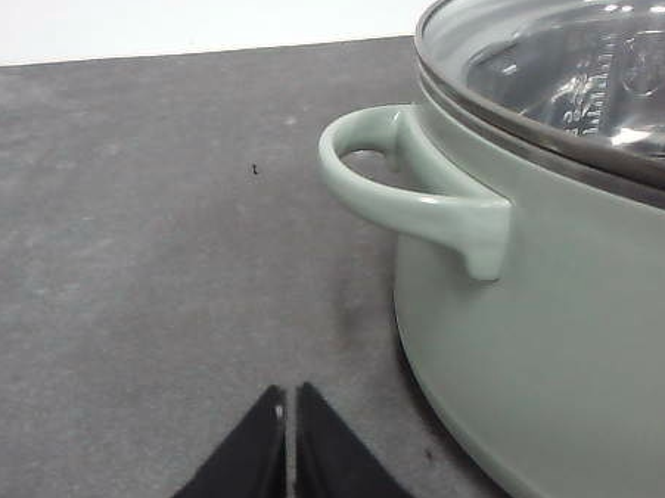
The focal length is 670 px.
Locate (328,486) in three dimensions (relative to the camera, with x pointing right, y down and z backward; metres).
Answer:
(-0.001, 0.031, -0.089)

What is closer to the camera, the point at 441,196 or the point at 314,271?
the point at 441,196

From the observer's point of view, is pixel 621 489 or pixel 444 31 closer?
pixel 621 489

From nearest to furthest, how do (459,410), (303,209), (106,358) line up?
(459,410) < (106,358) < (303,209)

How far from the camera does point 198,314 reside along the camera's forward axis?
342mm

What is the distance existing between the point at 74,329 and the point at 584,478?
24.9 centimetres

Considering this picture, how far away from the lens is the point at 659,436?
0.166 metres

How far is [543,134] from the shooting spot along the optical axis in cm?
16.3

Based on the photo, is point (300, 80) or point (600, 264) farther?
point (300, 80)

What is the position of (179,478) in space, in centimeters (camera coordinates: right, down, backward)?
(-6.0, 8.9, -25.9)

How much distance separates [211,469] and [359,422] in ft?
0.629

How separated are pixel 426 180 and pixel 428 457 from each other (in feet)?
0.390

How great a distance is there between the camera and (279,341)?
1.061 feet

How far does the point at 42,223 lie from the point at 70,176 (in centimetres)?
6.7

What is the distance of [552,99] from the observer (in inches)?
12.06

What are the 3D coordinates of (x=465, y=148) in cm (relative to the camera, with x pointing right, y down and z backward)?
(3.6, -2.8, -18.5)

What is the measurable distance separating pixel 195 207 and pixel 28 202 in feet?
0.388

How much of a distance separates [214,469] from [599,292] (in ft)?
0.351

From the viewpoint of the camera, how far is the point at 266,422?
10.9 centimetres

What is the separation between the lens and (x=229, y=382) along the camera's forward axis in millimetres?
301

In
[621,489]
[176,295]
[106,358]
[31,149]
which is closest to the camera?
[621,489]

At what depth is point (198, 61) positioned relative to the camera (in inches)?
27.57

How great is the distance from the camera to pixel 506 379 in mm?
198
